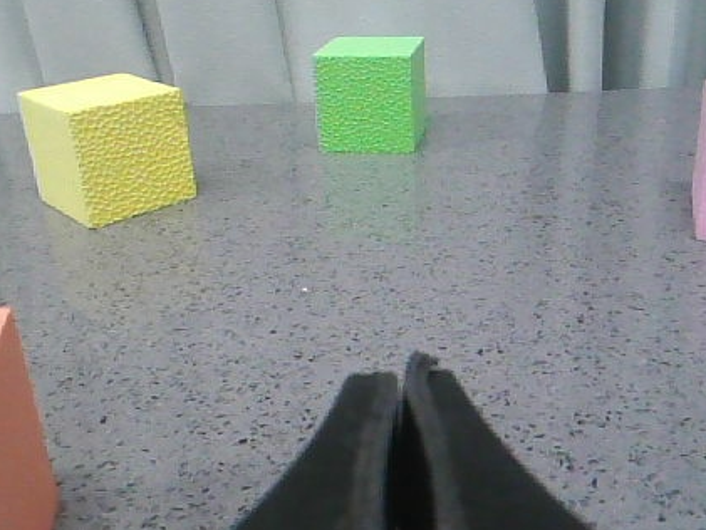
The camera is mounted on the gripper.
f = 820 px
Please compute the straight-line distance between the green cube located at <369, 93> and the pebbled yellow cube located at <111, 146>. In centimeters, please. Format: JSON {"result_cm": 15.7}
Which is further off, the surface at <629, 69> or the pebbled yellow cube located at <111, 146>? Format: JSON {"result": "surface at <629, 69>"}
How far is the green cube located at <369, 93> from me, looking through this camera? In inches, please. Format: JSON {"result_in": 19.2}
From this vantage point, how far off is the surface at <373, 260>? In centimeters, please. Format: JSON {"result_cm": 36.5}
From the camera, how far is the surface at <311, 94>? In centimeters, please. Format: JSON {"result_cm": 63.2}
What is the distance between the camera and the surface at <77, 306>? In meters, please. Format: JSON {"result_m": 0.344}
